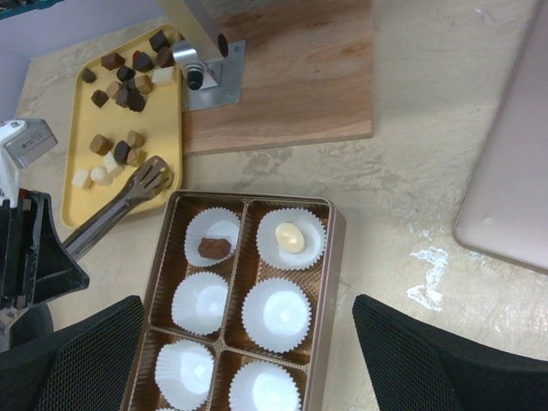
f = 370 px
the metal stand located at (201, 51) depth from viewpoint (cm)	45
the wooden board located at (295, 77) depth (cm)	47
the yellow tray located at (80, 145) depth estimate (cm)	59
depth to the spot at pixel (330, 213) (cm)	36
